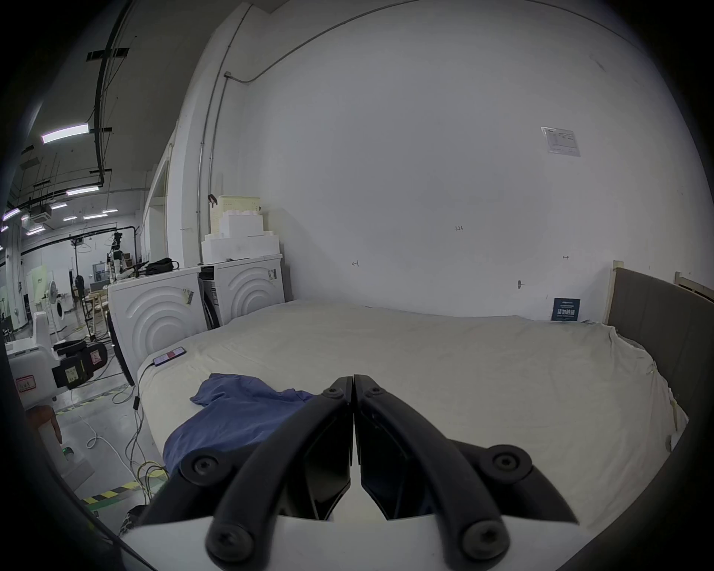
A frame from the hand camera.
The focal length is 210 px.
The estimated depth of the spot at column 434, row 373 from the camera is 56.8 cm.
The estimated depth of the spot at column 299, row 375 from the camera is 60.2 cm.
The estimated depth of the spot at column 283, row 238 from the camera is 168.2 cm.
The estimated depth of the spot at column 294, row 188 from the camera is 152.2 cm.
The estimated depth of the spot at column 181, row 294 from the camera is 89.6 cm.
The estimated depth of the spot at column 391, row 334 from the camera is 87.2 cm.
